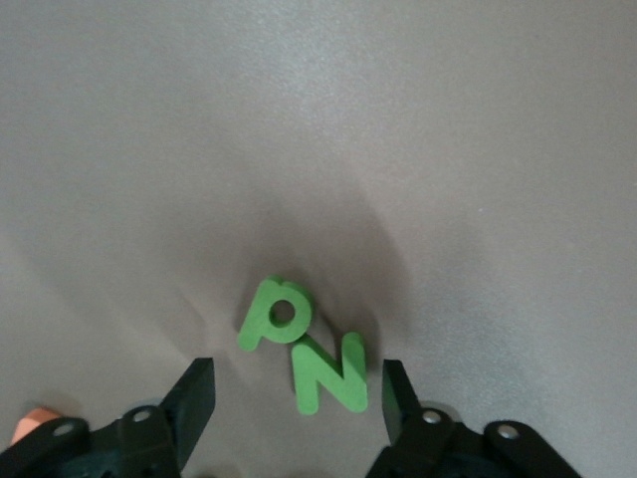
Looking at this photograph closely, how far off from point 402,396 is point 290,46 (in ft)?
0.42

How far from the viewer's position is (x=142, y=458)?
86 millimetres

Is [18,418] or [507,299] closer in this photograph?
[507,299]

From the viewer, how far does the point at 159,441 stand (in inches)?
3.71

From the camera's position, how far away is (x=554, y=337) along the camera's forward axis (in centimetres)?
15.7

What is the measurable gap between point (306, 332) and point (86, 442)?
0.08 metres

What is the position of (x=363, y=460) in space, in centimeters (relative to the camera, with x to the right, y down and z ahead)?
(1.9, 9.8, 17.3)

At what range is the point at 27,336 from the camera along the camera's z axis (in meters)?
0.17

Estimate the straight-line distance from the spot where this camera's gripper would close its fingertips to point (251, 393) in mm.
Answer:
22

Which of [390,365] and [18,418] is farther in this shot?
[18,418]

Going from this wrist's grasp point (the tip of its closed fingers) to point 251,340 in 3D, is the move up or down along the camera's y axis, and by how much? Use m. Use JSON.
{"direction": "up", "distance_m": 0.023}

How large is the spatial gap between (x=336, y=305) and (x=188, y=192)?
0.07m

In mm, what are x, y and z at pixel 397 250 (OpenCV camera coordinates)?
(30, 3, 154)

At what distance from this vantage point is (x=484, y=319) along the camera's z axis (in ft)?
0.52

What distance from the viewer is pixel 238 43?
14.2 cm

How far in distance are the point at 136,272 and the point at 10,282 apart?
5.7 cm

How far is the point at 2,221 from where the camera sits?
159mm

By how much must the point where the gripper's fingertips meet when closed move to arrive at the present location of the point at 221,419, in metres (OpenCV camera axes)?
(-0.035, 0.017, 0.008)

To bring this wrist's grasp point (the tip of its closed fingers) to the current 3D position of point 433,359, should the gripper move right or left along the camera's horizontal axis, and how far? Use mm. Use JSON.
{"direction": "right", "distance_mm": 57}

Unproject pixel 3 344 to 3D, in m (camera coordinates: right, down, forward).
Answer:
(-0.141, 0.045, 0.170)

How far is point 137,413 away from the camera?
0.363ft

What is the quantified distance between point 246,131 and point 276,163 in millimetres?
17

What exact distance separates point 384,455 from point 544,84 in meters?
0.14

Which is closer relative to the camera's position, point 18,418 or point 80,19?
point 80,19

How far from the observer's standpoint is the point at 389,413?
0.450 feet
